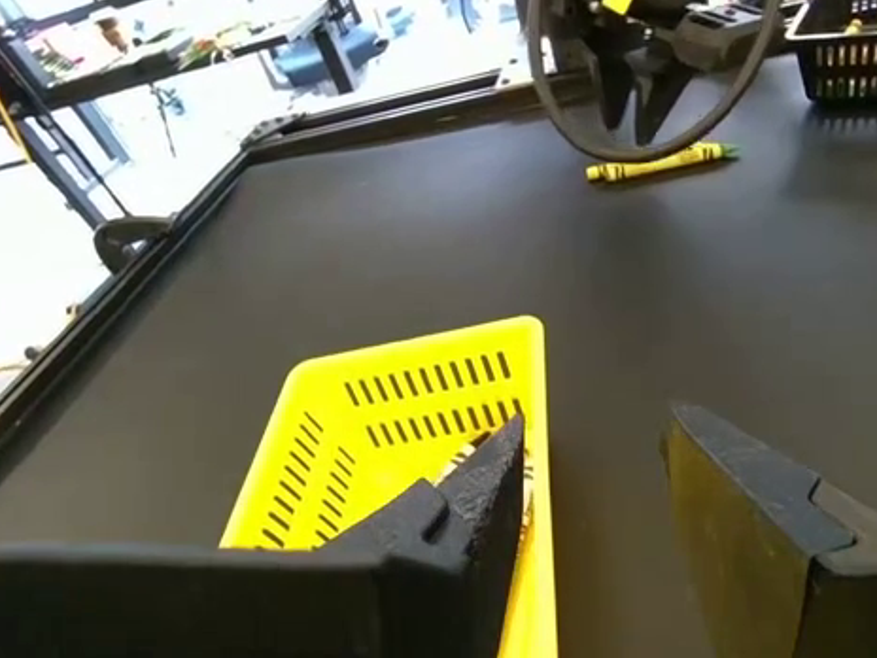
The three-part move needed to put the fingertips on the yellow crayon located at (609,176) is 1.9 inches right, 0.3 inches up and 13.6 inches forward.
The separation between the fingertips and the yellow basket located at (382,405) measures 7.1 inches.
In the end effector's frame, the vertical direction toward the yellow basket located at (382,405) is down.
